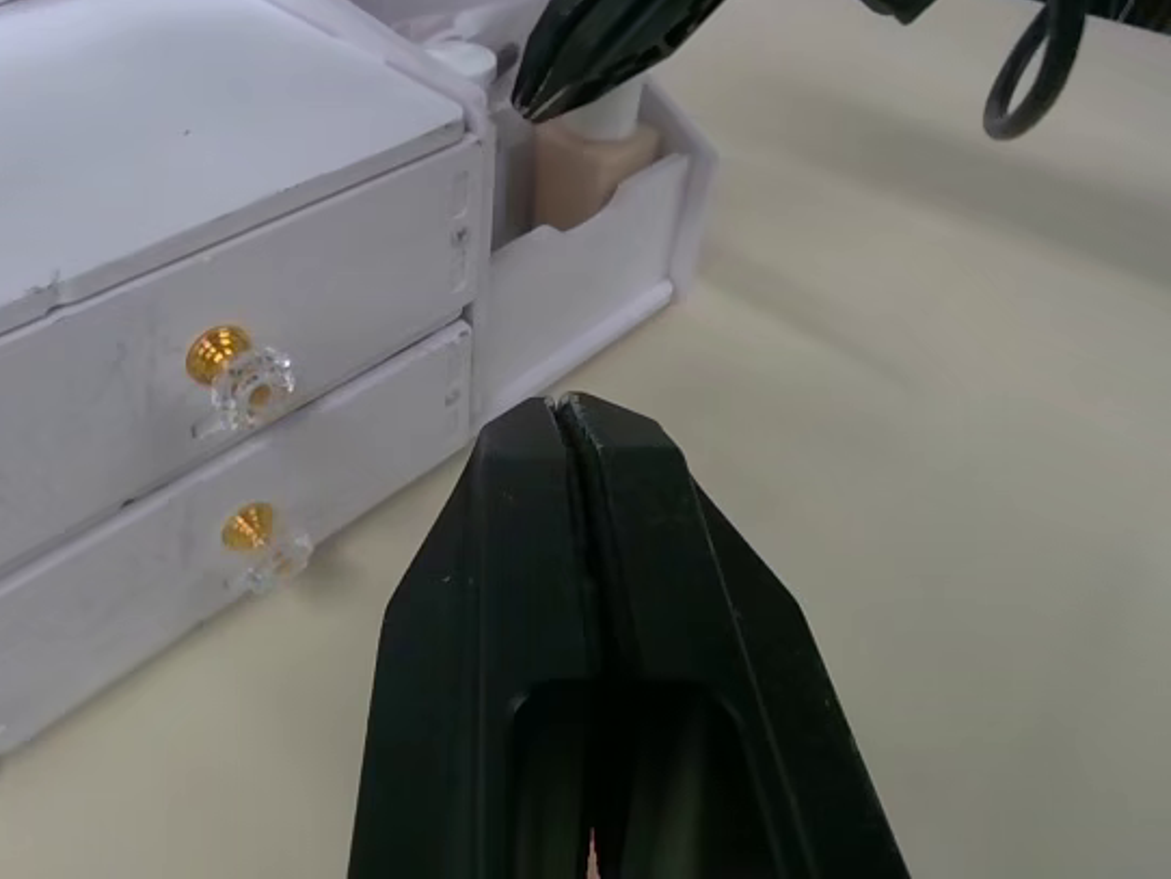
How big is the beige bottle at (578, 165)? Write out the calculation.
Physical size ≈ 4.5 cm
Endpoints: (533, 188), (651, 129)
Size in the image = sqrt((651 - 533)^2 + (188 - 129)^2) = 132 px
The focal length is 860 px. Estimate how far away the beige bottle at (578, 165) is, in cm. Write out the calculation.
Distance = focal length * physical size / size in the image = 860 * 4.5 / 132 = 29.3 cm
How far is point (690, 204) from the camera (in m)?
0.309
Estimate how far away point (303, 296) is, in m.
0.184
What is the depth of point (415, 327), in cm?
21.5
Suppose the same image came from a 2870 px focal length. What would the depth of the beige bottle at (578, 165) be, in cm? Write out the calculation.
Distance = focal length * physical size / size in the image = 2870 * 4.5 / 132 = 97.8 cm
